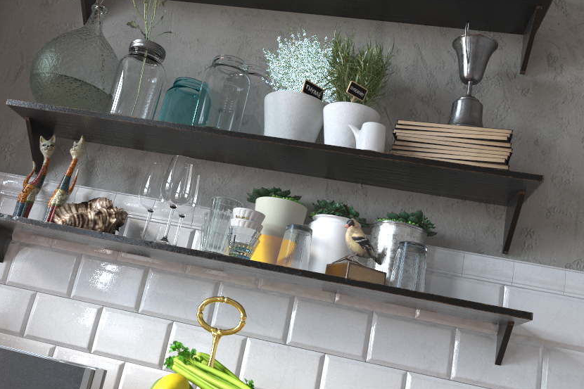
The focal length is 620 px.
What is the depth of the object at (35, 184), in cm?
168.4
